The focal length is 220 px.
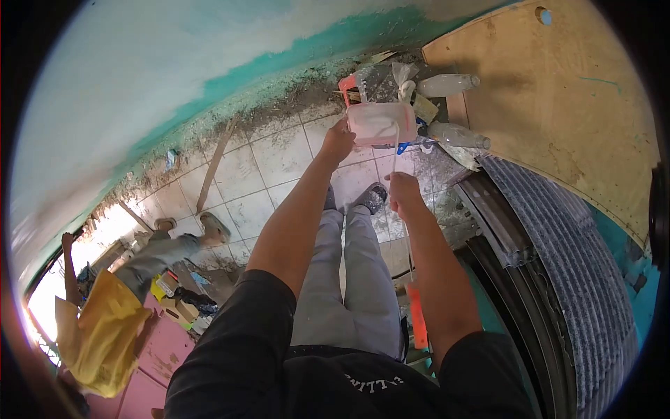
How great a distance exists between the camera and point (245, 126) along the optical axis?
0.98 m

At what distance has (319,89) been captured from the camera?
913mm

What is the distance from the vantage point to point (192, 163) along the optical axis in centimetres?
105.2

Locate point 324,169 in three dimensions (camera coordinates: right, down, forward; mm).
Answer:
(-27, -87, 389)

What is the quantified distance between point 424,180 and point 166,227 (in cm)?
174.9

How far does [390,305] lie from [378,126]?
53.5 cm

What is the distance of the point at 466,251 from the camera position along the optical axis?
1.61 meters

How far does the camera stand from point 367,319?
54.9 centimetres

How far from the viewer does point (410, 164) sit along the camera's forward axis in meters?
1.08

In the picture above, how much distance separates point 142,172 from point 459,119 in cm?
199.0

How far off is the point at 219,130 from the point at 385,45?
959 mm

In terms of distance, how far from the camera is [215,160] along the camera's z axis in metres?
1.06

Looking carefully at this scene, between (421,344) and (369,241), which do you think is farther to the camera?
(369,241)

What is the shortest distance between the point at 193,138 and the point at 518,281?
1.89 metres

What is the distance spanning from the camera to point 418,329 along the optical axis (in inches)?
14.13

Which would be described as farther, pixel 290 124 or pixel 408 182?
pixel 290 124

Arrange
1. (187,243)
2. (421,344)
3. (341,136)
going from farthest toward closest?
(187,243), (341,136), (421,344)

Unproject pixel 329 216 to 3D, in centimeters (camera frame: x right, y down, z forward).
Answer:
(-4.9, 0.1, 109.9)

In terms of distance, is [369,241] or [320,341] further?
[369,241]

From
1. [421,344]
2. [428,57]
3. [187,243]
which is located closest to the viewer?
[421,344]

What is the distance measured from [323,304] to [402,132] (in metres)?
0.55

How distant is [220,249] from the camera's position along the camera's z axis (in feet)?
4.27

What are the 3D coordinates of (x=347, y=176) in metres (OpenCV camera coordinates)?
(0.044, -0.209, 1.117)
